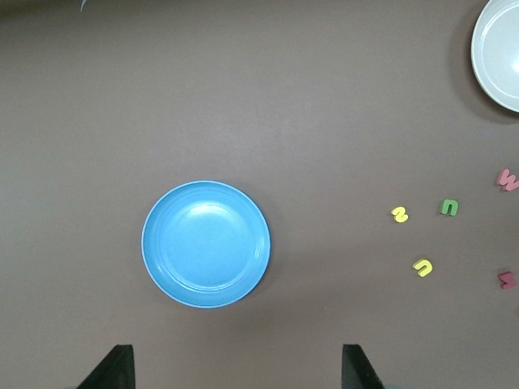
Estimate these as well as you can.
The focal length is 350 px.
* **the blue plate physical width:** 20 cm.
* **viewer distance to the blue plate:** 56 cm.
